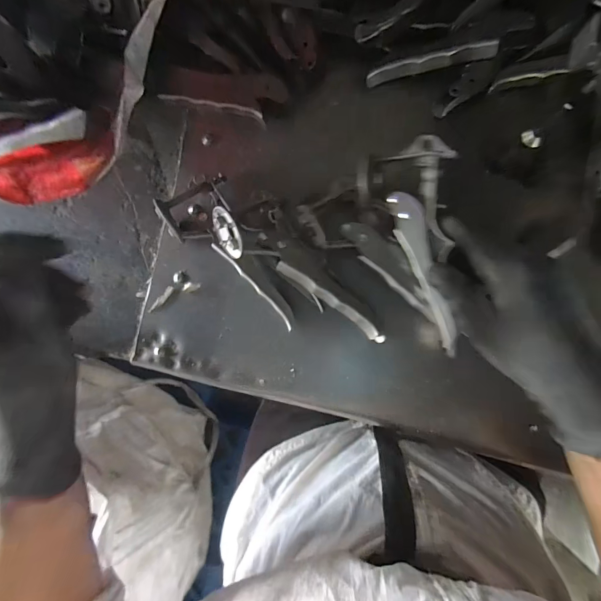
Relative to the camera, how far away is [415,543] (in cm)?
23.4

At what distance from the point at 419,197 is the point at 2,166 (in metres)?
0.32

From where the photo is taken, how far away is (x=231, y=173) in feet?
1.05

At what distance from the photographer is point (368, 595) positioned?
0.605 ft

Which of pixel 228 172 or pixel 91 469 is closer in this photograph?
pixel 228 172

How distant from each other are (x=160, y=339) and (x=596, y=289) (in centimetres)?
40.9

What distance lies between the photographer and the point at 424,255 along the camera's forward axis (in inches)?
10.66

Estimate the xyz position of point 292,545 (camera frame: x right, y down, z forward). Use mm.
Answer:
(-6, 201, 273)

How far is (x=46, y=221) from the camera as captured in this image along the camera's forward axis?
34.9 cm

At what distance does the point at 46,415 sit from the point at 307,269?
0.692 feet

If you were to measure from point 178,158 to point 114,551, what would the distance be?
2.043 feet

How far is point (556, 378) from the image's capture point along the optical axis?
197 millimetres

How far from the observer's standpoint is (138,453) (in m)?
0.72

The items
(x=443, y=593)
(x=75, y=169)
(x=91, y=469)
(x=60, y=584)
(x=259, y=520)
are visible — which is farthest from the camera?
(x=91, y=469)

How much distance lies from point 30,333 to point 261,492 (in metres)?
0.27

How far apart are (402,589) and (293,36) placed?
0.42m

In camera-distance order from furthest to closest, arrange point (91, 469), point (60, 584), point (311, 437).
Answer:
point (91, 469)
point (311, 437)
point (60, 584)

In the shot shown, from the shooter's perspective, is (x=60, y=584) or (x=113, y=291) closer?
(x=60, y=584)

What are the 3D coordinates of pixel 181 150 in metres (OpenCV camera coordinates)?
(-0.115, -0.146, 0.335)

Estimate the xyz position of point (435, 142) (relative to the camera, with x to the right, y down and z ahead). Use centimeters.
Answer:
(10.5, -12.2, 26.1)

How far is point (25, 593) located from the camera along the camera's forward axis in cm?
20.3

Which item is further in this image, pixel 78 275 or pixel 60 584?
pixel 78 275

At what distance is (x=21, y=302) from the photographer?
7.32 inches
